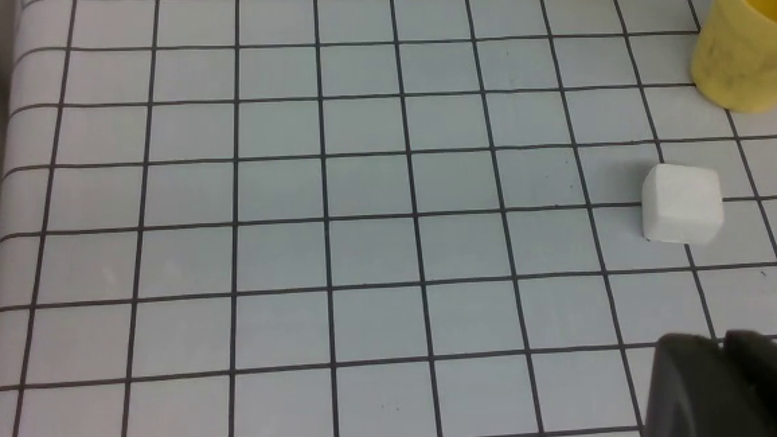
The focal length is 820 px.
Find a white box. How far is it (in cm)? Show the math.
Position in the image: (682, 198)
Endpoints: (683, 166), (683, 242)
Size in the image = 242 − 166 = 76 px
Physical size ≈ 4.9 cm
Depth = focal length × physical size / size in the image = 820 × 4.9 / 76 = 52.9 cm
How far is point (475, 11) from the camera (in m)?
0.630
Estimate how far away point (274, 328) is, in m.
0.479
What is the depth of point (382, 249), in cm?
51.3
